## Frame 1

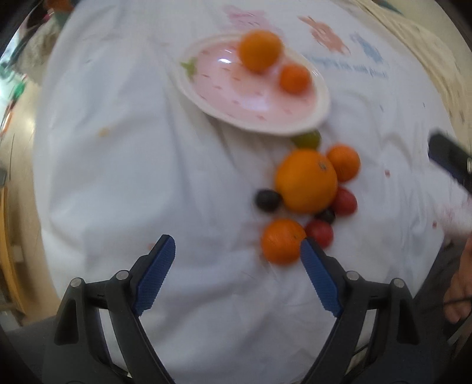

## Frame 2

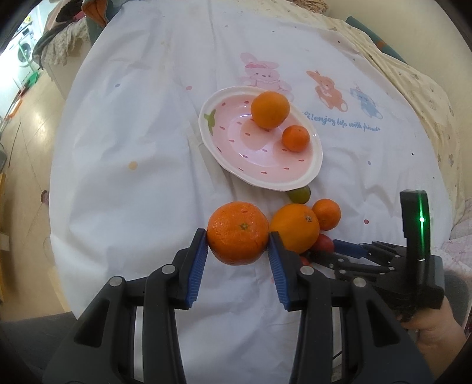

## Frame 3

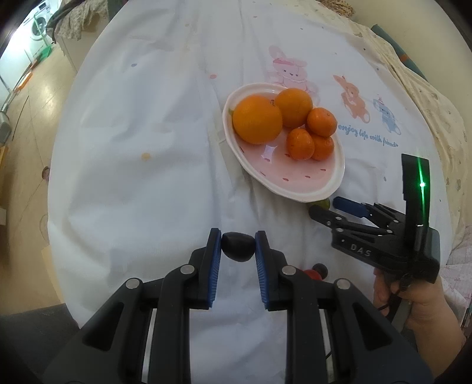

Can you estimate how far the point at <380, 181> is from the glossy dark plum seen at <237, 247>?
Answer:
33.9 cm.
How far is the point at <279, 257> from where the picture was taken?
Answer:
9.1 cm.
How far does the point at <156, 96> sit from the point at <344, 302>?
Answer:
26.2 cm.
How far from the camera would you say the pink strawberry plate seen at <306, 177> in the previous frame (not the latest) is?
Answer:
24.1 cm.
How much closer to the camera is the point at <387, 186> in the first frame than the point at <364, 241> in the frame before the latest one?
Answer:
4.4 cm.
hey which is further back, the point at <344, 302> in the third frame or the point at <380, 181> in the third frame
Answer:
The point at <380, 181> in the third frame.
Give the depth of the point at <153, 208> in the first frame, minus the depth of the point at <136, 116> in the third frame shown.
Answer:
-3.7 cm.
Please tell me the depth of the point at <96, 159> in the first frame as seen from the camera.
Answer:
13.7 cm.
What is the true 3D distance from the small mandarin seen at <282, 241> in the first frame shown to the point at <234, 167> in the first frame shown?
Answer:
8.1 cm.
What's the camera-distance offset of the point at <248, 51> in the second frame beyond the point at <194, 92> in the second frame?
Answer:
7.8 cm.
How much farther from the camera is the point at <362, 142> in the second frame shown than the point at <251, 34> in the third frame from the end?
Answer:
16.3 cm.
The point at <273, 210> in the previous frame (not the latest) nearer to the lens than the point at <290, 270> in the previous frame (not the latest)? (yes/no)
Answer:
No.
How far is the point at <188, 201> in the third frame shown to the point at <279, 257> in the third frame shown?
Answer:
11.4 cm.
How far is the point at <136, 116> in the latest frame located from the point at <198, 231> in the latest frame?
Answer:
15.1 cm.
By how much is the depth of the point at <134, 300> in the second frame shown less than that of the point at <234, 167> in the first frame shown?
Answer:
11.2 cm.
